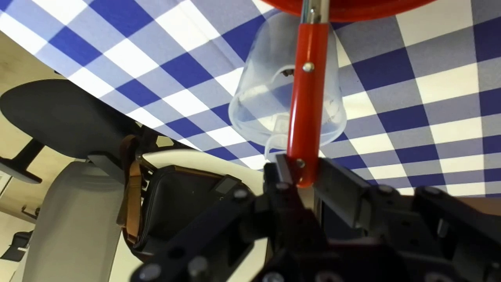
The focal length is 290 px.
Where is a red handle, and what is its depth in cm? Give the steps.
Pixel: (303, 143)
Edge pixels: (299, 187), (314, 23)
Apparent size = √((314 - 299)² + (187 - 23)²) = 165 px
Real size ≈ 8.7 cm
Distance from the camera = focal length · real size / apparent size = 290 · 8.7 / 165 = 15.3 cm
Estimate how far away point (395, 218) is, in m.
0.098
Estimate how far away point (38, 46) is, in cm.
31.4
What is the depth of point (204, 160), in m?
0.949
